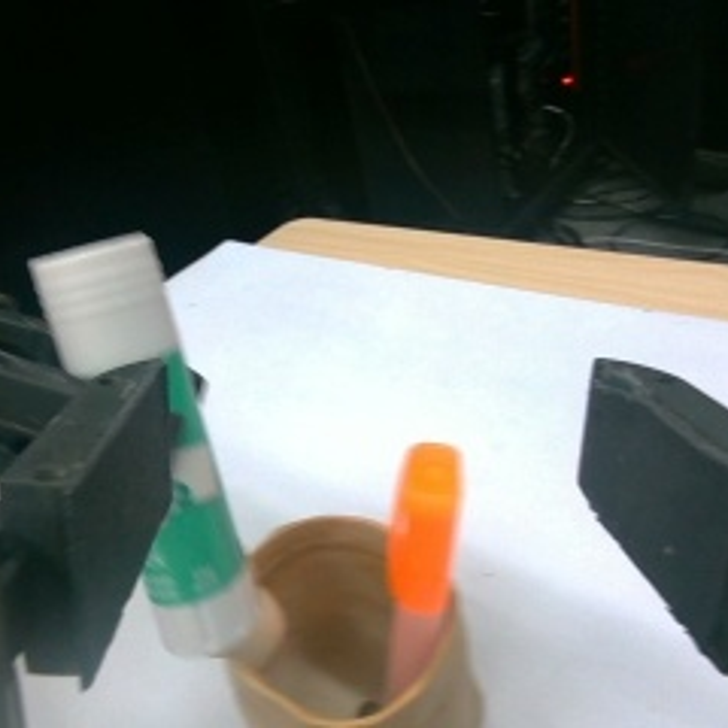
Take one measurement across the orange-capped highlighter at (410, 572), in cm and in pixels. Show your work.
Real size ≈ 1.7 cm
Endpoints: (388, 570), (451, 577)
Size in pixels = √((451 - 388)² + (577 - 570)²) = 63 px
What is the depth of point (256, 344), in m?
0.48
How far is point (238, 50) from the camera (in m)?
1.41
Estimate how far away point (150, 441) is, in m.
0.10
